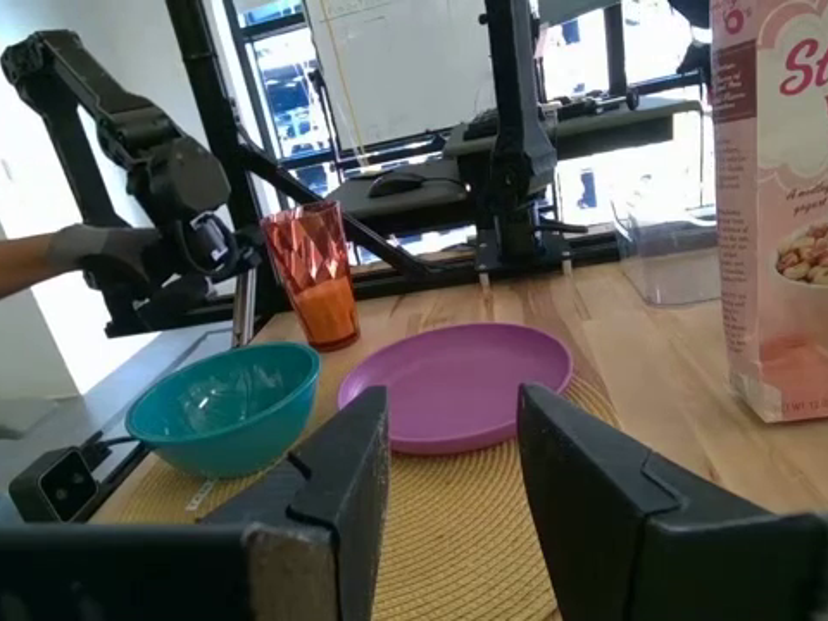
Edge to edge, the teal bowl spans 12 centimeters.
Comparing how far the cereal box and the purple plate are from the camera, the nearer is the cereal box.
